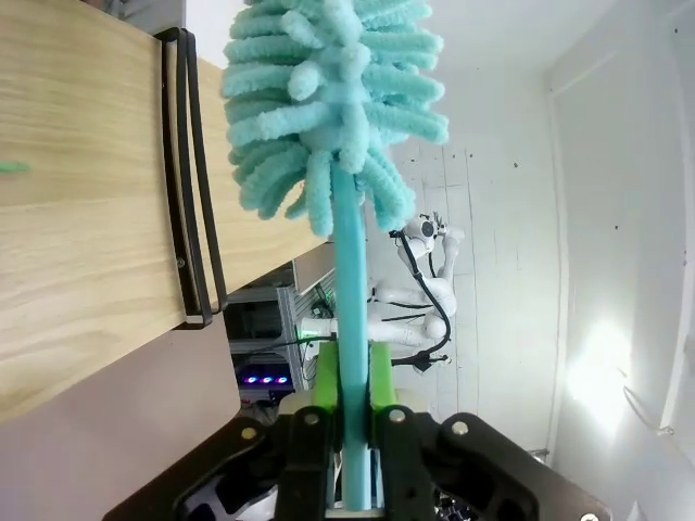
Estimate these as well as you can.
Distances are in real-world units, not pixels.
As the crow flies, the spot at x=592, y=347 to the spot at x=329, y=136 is 10.3 feet.
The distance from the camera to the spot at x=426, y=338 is 6.1 feet.
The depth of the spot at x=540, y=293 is 10.5 feet.
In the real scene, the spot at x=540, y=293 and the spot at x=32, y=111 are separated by 11.7 feet, point to point.
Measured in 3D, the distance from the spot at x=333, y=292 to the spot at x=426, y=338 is 2.6 feet.
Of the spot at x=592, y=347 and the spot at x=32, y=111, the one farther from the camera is the spot at x=592, y=347.
